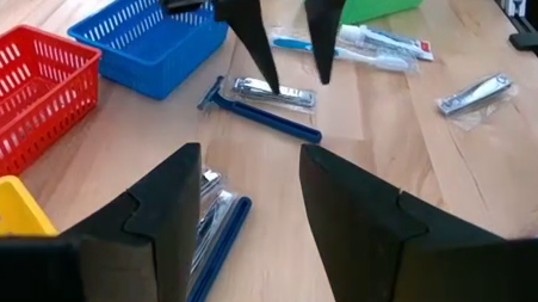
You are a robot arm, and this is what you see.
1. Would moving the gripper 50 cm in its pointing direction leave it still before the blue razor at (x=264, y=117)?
No.
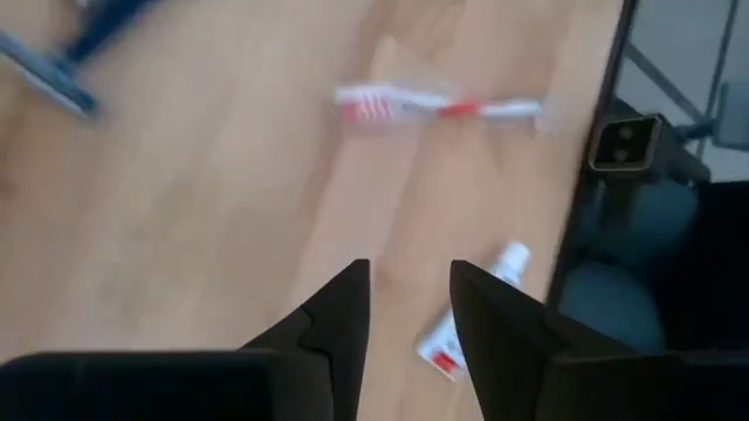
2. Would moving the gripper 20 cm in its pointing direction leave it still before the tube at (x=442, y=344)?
No.
